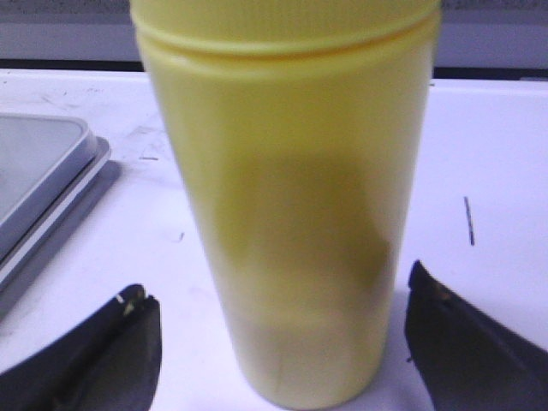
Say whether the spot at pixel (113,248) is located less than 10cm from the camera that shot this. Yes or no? no
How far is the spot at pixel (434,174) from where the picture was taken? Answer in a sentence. I'd estimate 26cm.
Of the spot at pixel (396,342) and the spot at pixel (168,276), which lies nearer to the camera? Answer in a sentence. I'd say the spot at pixel (396,342).
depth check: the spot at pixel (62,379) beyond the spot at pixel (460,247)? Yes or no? no
